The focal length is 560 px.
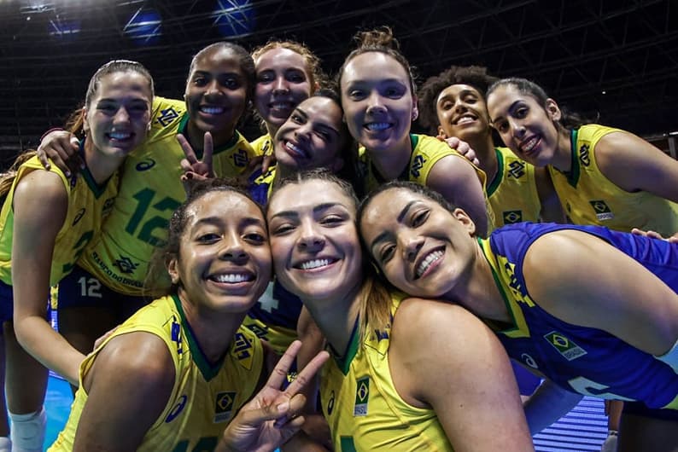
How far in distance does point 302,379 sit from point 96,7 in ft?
50.0

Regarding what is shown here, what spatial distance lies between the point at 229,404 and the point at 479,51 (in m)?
12.2

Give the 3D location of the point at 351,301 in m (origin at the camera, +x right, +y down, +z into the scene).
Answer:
(0.04, 0.26, 1.96)

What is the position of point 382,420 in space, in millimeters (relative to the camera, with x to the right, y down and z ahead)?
(129, 583, 1677)

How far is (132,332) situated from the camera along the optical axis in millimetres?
1794

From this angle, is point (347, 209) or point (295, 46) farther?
point (295, 46)

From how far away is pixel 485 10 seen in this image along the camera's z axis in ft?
38.5

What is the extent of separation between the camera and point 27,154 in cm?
303

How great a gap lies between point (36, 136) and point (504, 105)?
1954 centimetres

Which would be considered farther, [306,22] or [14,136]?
[14,136]

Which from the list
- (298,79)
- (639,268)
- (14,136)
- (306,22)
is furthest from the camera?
(14,136)

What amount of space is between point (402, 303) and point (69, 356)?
4.51ft

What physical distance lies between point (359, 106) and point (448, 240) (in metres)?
0.93

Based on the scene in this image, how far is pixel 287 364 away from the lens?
1.88 metres

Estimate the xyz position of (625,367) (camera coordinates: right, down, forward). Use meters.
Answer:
(0.89, 0.44, 1.74)

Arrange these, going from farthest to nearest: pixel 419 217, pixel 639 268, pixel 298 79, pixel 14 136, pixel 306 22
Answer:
pixel 14 136 → pixel 306 22 → pixel 298 79 → pixel 419 217 → pixel 639 268

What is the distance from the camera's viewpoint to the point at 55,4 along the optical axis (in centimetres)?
1466

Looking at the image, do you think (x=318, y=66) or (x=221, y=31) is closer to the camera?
(x=318, y=66)

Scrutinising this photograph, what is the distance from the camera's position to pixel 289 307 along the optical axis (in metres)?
2.66

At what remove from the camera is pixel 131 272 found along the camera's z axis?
3.08m

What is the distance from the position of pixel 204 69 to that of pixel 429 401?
2.11m

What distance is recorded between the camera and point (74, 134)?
2977 mm

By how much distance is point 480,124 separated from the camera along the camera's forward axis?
362 cm
